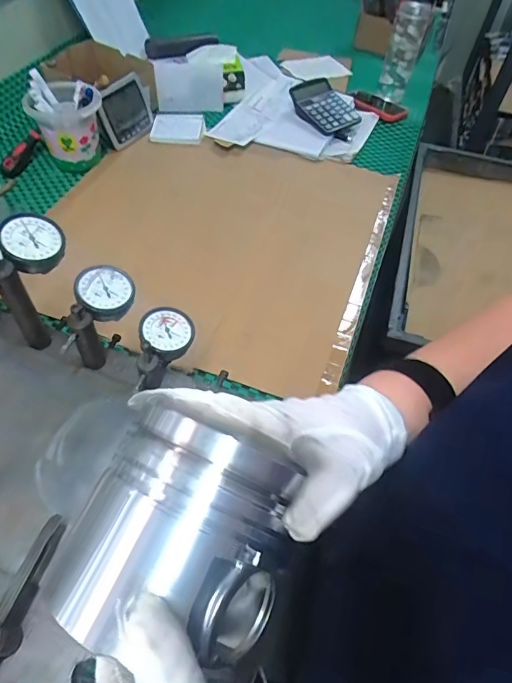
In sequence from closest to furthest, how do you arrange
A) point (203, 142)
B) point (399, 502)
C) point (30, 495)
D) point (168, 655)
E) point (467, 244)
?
point (168, 655)
point (399, 502)
point (30, 495)
point (203, 142)
point (467, 244)

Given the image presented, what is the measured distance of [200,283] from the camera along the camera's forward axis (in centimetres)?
115.0

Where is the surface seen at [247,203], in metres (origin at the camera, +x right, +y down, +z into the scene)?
(-0.020, -0.335, 1.046)

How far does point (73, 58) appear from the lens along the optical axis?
103.2 centimetres

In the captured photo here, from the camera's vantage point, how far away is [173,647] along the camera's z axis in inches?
6.16

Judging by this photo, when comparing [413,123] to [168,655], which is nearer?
[168,655]

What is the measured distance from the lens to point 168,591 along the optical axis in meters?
0.172

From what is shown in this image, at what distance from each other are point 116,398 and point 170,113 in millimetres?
945

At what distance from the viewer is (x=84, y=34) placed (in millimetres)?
1082

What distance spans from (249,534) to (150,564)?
0.042m

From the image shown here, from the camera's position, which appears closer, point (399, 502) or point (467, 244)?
point (399, 502)

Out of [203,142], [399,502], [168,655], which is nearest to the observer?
[168,655]

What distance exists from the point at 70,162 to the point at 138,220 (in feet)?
0.663

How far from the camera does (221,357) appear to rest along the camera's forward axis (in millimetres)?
1266

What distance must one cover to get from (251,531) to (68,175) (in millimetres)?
937

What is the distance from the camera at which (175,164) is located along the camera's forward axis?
1006 mm

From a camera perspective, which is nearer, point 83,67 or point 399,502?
point 399,502

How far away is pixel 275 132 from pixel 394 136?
1.309 ft

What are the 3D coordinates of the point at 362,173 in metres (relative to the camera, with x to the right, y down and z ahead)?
(0.243, -0.383, 0.983)

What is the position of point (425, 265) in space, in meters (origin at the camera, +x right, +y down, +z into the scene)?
(0.436, -0.197, 1.111)

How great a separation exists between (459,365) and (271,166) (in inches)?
33.30

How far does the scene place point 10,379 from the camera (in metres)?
0.431

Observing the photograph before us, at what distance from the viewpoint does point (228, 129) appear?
1044 millimetres
